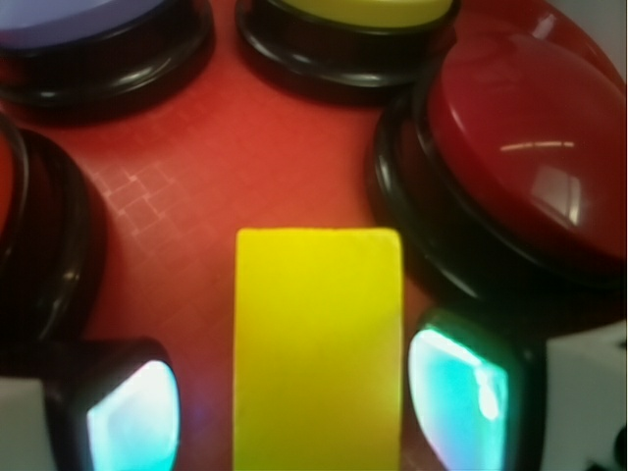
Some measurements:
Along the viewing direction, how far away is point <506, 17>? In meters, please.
0.147 meters
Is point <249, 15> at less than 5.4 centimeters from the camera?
no
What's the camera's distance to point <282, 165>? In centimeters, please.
9.5 centimeters
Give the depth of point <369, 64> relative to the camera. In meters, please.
0.097 meters
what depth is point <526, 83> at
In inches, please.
2.8 inches
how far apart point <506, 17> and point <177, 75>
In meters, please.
0.161 meters
